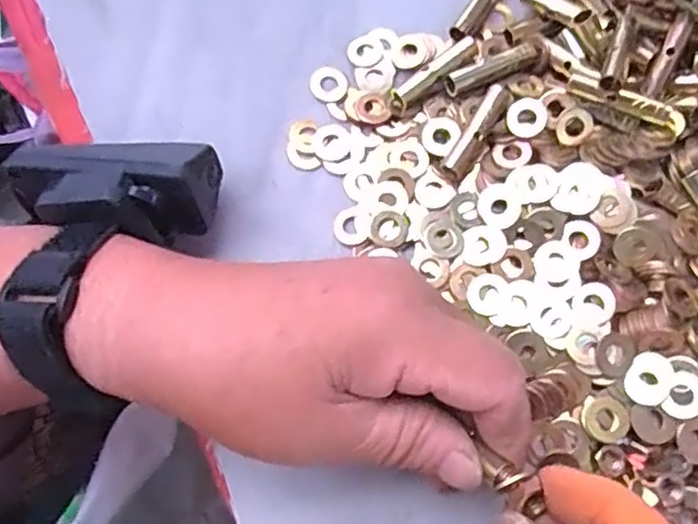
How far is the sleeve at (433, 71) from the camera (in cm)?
28.9
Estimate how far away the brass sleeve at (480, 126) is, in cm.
27.8
